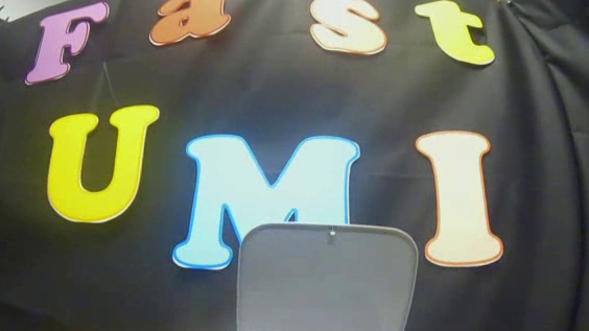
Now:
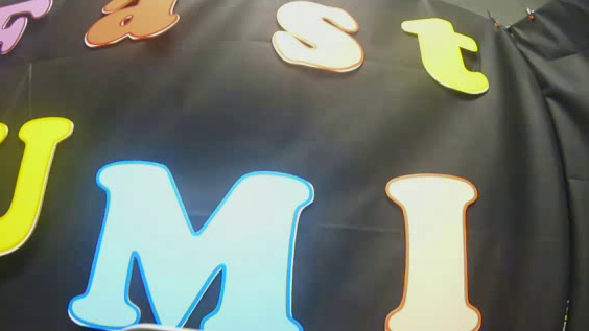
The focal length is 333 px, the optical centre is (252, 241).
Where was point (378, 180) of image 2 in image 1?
[409, 137]
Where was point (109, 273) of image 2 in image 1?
[205, 222]
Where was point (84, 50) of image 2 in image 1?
[151, 48]
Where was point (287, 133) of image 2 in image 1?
[334, 106]
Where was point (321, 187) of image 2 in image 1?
[364, 145]
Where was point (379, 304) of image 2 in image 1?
[419, 235]
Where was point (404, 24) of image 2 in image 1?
[417, 8]
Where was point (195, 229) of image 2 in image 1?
[270, 183]
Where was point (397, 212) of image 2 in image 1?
[426, 162]
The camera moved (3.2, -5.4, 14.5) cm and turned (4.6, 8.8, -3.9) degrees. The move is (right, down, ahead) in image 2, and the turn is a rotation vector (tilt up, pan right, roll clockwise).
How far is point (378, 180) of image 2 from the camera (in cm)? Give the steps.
Same point in image 1: (409, 137)
Lens distortion: too large to triangulate
Estimated depth ≈ 48.4 cm
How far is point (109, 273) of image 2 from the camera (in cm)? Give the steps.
Same point in image 1: (205, 222)
Lens distortion: too large to triangulate
Estimated depth ≈ 46.1 cm
